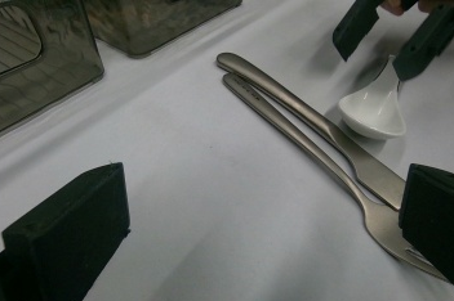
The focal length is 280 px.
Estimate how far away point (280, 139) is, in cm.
17.2
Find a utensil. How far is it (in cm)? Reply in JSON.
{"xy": [379, 215], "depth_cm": 14.0}
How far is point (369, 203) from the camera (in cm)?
14.4
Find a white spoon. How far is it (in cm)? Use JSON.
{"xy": [368, 107], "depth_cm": 18.5}
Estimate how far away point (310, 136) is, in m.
0.175
